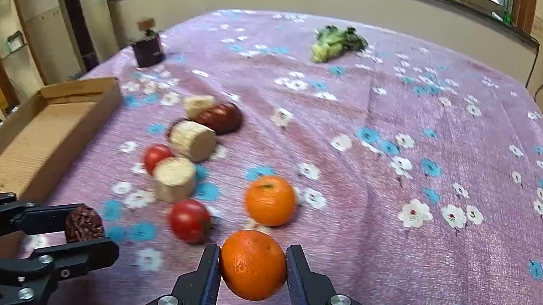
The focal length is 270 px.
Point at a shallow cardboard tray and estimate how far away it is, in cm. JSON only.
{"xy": [27, 156], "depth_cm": 27.3}
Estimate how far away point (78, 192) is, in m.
0.227
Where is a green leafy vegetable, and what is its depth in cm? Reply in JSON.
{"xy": [332, 40], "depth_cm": 38.3}
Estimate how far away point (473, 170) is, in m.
0.204
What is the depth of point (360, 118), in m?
0.262
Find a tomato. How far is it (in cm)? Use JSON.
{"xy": [190, 218], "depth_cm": 17.0}
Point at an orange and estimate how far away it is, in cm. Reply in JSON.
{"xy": [252, 261], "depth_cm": 10.9}
